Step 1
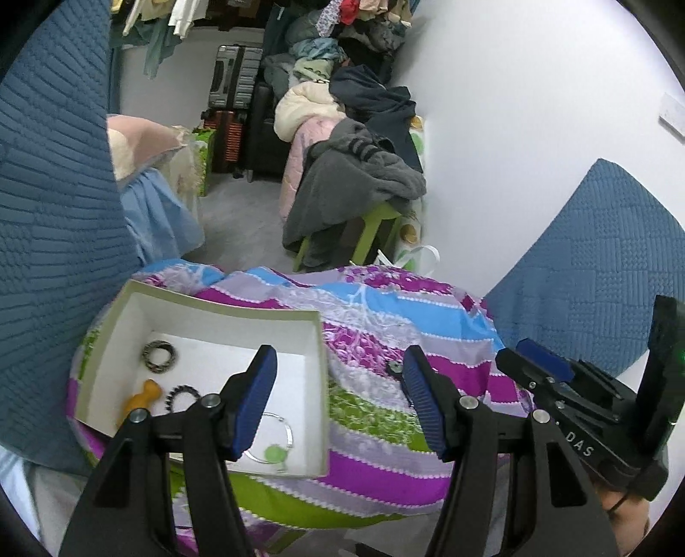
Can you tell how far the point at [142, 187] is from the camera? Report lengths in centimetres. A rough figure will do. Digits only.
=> 36
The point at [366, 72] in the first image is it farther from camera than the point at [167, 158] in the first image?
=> yep
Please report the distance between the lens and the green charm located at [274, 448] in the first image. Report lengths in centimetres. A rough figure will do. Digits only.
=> 26
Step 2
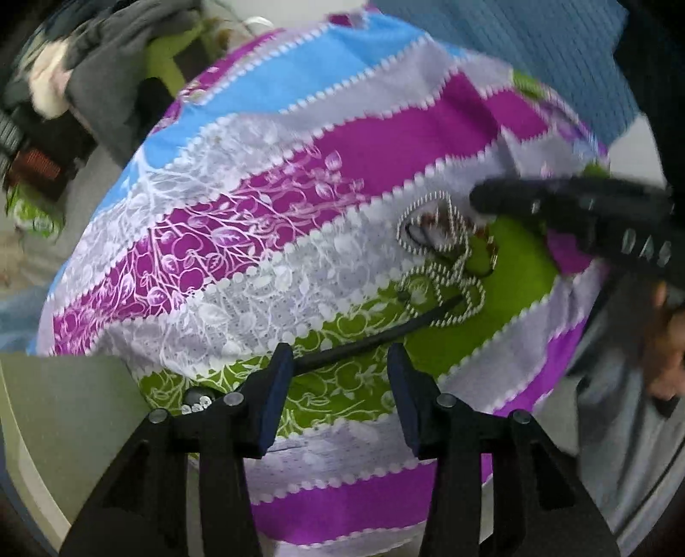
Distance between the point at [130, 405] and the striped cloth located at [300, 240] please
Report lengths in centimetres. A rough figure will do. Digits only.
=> 16
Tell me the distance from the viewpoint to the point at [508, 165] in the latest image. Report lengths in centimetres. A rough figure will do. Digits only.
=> 14
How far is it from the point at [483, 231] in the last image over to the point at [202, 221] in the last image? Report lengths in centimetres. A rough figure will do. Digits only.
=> 18
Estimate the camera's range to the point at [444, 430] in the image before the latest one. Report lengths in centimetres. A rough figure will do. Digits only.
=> 6
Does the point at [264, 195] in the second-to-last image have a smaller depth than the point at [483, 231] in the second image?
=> nope
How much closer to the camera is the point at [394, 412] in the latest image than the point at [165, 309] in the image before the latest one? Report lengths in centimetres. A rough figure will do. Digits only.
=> 15
